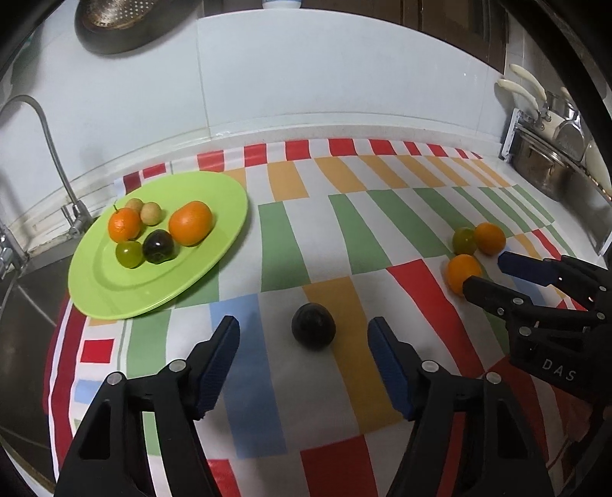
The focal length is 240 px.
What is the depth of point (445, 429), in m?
0.043
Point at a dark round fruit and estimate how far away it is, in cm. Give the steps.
Location: (313, 327)
Opposite edges: (297, 310), (330, 343)
Span in pixels = √((330 - 297)² + (343 - 310)²) = 47 px
Actual span ≈ 2.7 cm
Depth = focal length × actual span / span in pixels = 240 × 2.7 / 47 = 13.8 cm
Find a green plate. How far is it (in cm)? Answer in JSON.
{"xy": [105, 290], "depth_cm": 15.3}
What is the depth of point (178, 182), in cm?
26.4
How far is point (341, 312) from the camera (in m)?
0.156
